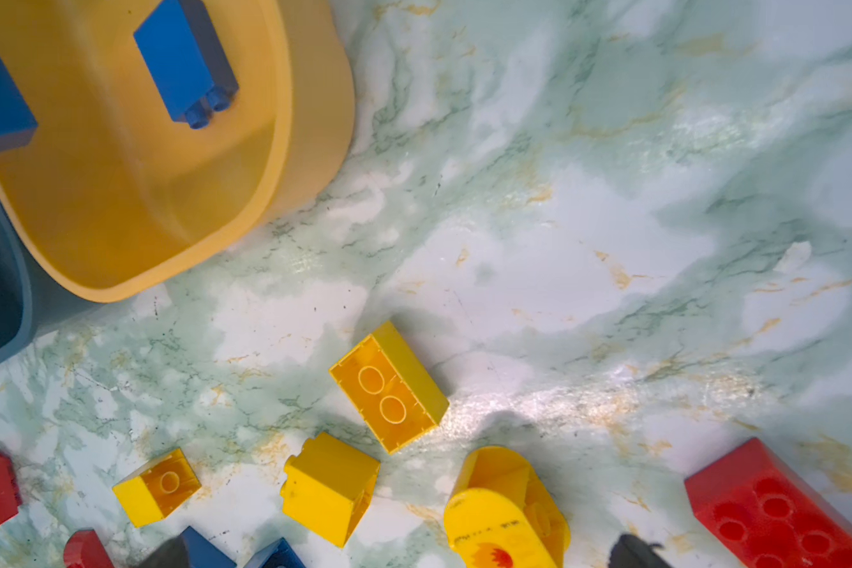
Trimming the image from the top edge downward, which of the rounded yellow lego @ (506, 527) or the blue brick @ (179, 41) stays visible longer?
The rounded yellow lego

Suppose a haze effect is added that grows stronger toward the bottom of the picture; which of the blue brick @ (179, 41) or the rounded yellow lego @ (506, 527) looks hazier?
The rounded yellow lego

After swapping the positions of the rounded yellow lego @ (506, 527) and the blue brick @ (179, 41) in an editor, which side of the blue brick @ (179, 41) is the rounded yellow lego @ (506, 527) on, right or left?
Left

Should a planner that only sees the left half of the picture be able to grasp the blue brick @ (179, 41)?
Yes

